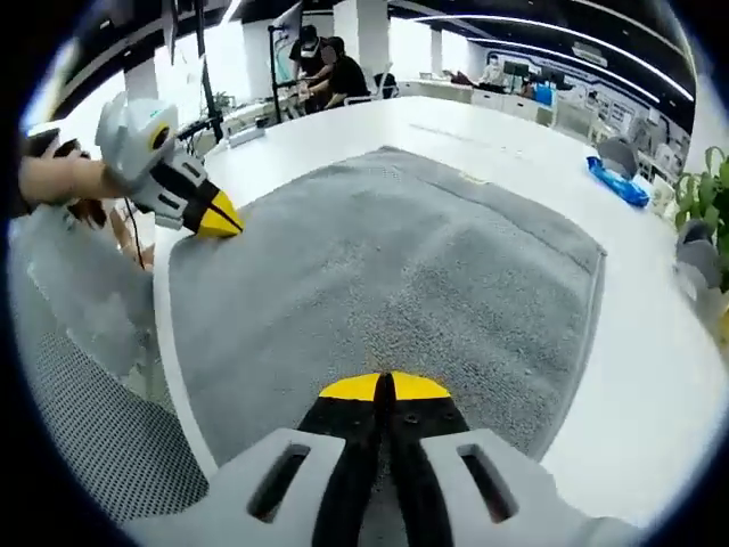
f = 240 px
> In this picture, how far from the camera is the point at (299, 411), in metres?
Approx. 0.108m.
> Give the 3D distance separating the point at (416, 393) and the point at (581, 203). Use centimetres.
Approx. 35.1cm.
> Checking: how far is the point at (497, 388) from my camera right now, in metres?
Approx. 0.108m.
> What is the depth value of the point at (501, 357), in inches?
Approx. 4.7in.
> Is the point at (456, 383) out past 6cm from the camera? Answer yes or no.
Yes.
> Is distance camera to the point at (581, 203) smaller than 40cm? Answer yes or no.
Yes.
